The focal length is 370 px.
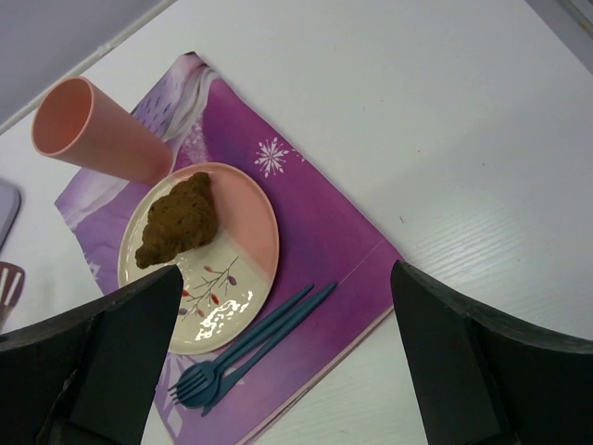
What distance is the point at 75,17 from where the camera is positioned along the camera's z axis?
53.3 centimetres

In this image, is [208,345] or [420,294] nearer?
[420,294]

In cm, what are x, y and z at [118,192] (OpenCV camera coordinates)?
(-23.5, -4.3, 47.5)

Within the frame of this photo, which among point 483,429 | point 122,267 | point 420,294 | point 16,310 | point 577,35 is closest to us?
point 483,429

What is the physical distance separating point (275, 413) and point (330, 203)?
20.0 centimetres

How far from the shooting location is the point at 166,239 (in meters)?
0.356

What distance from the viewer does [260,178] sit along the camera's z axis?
0.393 m

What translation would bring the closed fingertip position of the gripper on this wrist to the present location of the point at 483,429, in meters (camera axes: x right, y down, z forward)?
(0.044, 0.024, -0.072)

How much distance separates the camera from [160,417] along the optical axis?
1.232 ft

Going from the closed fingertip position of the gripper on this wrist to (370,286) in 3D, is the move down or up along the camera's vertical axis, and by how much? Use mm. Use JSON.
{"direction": "down", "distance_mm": 34}

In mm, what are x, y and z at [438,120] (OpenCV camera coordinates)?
(132, -98, 342)

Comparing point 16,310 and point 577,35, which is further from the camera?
point 16,310

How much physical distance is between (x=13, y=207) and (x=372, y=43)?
56.4 cm

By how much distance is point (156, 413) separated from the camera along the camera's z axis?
0.379m

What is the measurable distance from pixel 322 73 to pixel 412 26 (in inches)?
4.06

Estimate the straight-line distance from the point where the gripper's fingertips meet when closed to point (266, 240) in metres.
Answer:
0.221

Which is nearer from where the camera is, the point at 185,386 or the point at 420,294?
the point at 420,294

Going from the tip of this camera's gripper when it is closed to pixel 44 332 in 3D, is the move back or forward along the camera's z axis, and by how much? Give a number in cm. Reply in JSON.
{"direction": "back", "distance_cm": 6.8}

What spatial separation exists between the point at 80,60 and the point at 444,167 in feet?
1.954

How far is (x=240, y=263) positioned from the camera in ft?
1.229

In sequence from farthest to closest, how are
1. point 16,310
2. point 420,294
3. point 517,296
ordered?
point 16,310
point 517,296
point 420,294

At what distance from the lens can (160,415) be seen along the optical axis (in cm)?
37.1

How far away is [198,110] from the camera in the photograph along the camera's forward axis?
453 millimetres

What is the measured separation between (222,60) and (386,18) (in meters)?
0.207

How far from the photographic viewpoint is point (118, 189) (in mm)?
476

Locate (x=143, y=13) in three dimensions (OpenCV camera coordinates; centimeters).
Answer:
(-24.0, -32.7, 56.0)

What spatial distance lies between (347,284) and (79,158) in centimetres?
28.6
